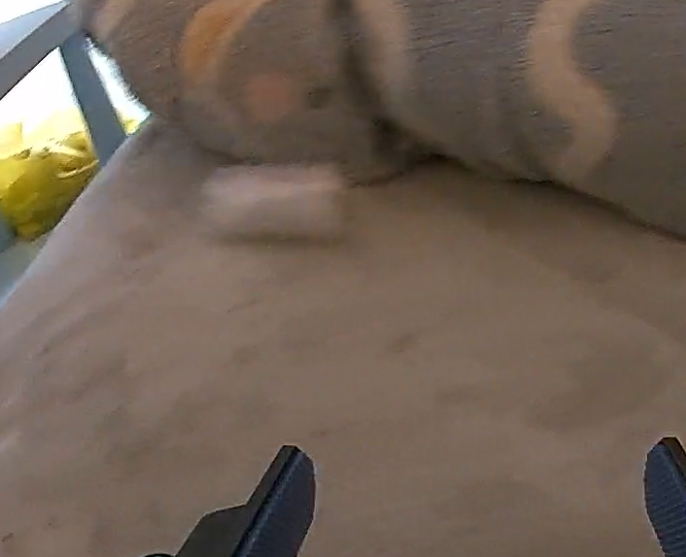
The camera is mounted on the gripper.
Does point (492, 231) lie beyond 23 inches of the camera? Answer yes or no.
No

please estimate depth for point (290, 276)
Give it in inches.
Around 10.0 inches

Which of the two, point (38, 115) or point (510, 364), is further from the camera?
Point (38, 115)

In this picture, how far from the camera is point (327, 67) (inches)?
Around 10.1 inches

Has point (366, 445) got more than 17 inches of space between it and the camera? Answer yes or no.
No

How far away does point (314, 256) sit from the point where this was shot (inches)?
Around 10.3 inches

